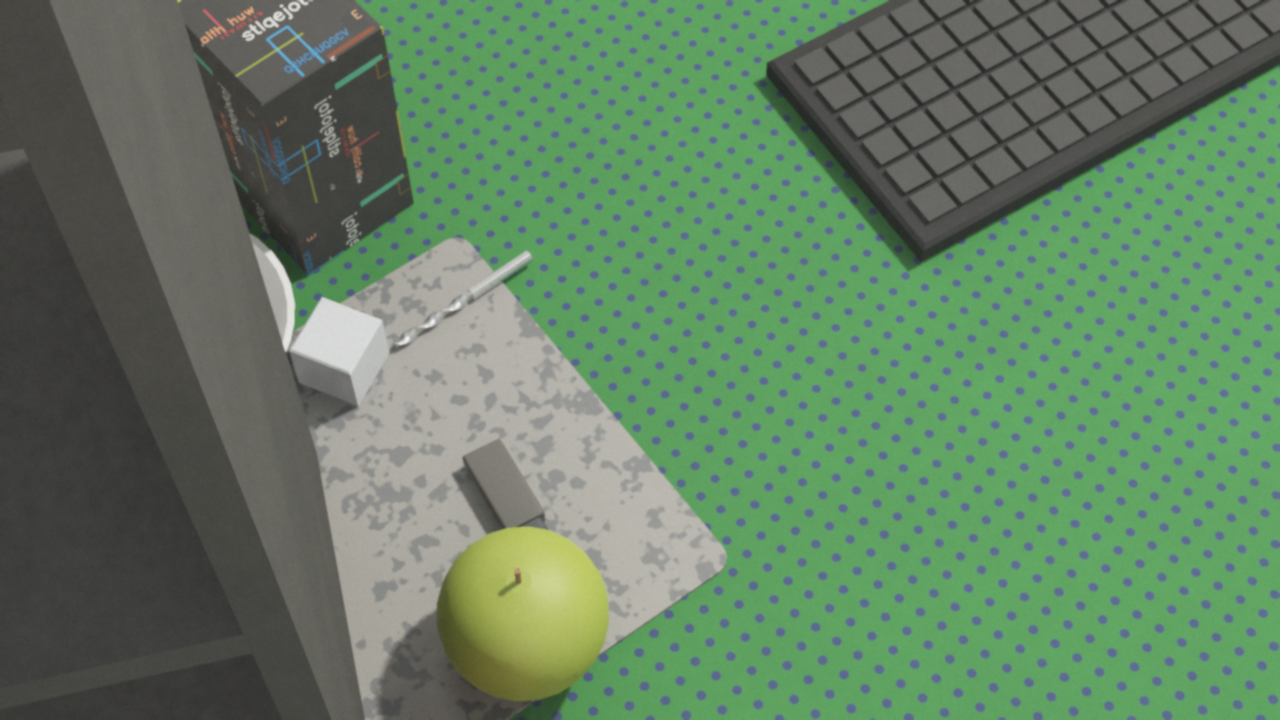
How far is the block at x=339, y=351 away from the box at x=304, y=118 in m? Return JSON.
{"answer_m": 0.103}
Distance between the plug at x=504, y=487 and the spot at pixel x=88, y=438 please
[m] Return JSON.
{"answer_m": 0.292}
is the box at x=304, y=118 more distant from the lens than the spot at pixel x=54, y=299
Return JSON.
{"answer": true}
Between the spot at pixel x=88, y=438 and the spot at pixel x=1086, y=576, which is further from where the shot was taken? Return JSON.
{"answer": "spot at pixel x=1086, y=576"}
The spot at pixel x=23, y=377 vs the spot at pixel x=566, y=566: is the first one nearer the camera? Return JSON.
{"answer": true}
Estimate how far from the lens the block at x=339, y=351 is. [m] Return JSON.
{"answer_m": 0.881}
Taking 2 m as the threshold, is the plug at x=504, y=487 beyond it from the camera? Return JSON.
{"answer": false}
